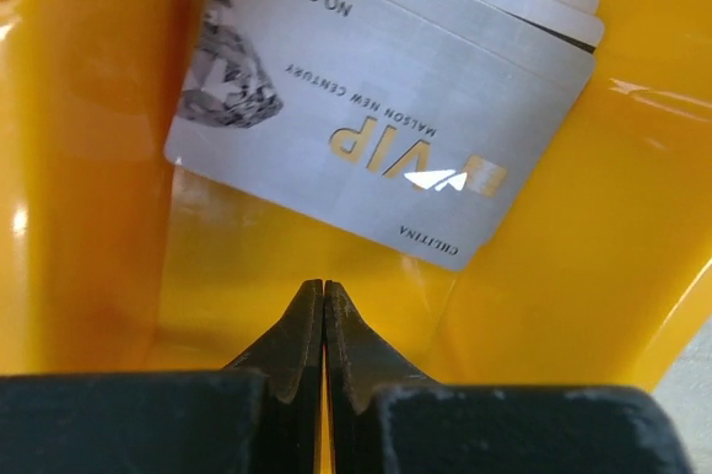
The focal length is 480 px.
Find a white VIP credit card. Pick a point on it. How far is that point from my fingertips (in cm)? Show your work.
Where the fingertips would meet: pixel (324, 293), depth ≈ 14.9 cm
White VIP credit card: pixel (332, 104), depth ≈ 11.2 cm
Ahead = object depth - fingertip depth = 11.2 - 14.9 = -3.7 cm
Right of the fingertips ≈ 0.2 cm
Down from the fingertips ≈ -4.8 cm
Distance = √(ahead² + right² + down²) = √((-3.7)² + 0.2² + (-4.8)²) = 6.1 cm
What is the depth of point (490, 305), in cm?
13.8
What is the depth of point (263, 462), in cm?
4.0
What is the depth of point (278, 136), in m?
0.114
